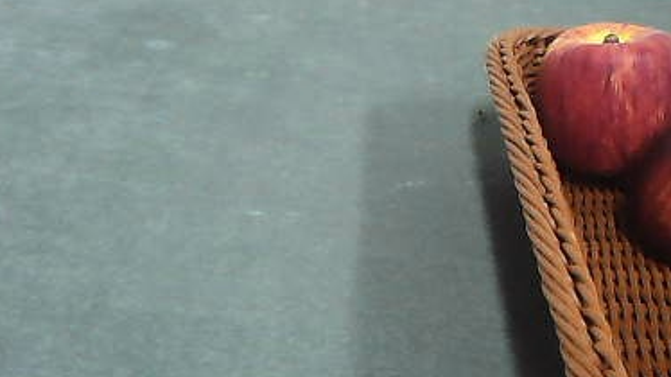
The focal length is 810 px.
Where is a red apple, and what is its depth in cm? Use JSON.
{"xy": [610, 94], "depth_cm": 36.4}
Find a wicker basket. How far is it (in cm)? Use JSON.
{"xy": [641, 325], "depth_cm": 31.1}
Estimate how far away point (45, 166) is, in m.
0.39
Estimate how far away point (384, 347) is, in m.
0.30
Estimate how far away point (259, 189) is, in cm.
39.1
